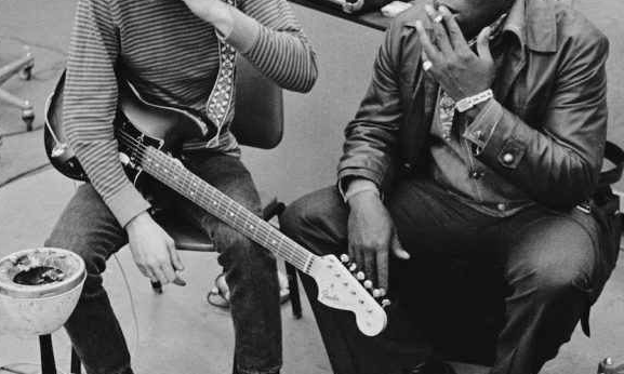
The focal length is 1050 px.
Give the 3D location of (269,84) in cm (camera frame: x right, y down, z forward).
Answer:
(-9, -23, 235)

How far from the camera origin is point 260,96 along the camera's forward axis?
7.75 feet

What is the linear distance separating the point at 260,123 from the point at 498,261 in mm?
612

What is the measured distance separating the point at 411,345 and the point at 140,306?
0.80 m

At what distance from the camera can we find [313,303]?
2235 mm

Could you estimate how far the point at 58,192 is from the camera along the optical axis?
3.29m

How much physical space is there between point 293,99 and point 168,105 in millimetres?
775

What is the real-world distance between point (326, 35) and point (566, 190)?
0.94m

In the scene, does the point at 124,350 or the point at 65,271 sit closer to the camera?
the point at 65,271

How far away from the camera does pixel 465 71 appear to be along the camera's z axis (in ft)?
6.54

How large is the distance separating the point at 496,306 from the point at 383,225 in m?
0.35

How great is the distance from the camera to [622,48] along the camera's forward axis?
9.41 ft

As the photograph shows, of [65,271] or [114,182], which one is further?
[114,182]

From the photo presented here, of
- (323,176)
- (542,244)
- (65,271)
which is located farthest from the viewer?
(323,176)

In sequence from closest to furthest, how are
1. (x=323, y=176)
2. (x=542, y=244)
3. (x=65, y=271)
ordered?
(x=65, y=271) < (x=542, y=244) < (x=323, y=176)

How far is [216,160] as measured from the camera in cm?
231

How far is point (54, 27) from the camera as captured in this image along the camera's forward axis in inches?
187

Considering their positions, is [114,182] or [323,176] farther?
[323,176]

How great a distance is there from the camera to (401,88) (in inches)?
89.3

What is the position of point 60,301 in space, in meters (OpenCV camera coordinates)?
(-0.38, 0.17, 1.61)

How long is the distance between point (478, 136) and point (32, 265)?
86cm

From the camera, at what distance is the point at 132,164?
2.15 meters

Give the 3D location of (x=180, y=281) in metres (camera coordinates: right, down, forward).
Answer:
(-0.27, 0.19, 2.17)
